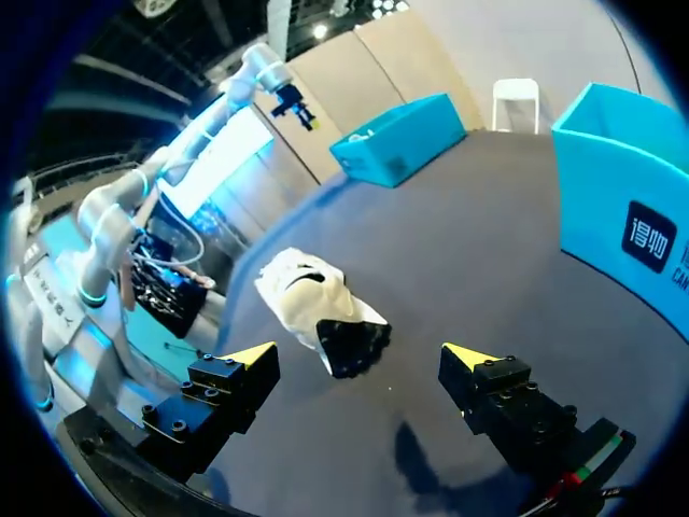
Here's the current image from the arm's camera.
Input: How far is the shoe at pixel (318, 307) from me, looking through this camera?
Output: Looks like 20.8 cm.
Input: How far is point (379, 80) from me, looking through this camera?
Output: Looks like 188.4 cm.
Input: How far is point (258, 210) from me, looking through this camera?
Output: Looks like 205.5 cm.
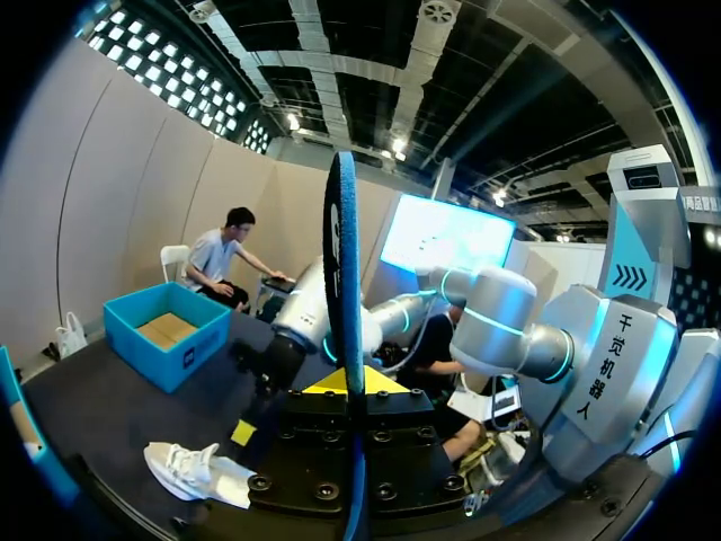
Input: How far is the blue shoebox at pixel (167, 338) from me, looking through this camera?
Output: Looks like 59.8 cm.
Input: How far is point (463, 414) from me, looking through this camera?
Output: Looks like 109.6 cm.
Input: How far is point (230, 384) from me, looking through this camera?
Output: Looks like 58.0 cm.
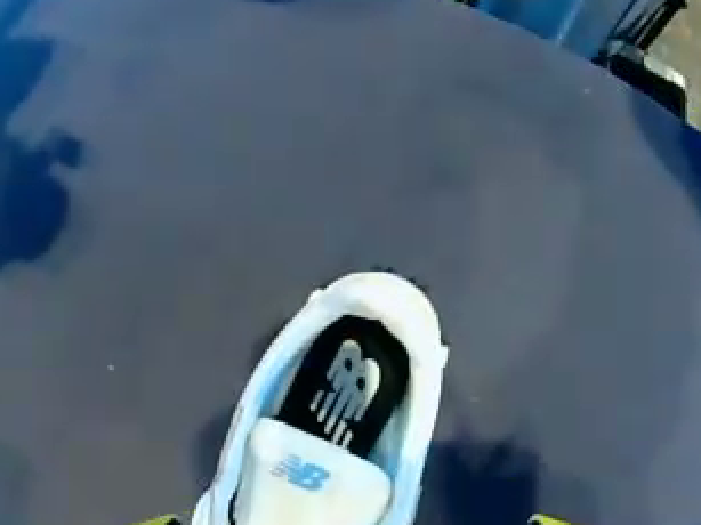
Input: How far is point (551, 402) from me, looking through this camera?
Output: Looks like 29.5 cm.
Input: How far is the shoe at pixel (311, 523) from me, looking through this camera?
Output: Looks like 19.3 cm.
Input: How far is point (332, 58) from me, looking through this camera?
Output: Looks like 37.1 cm.
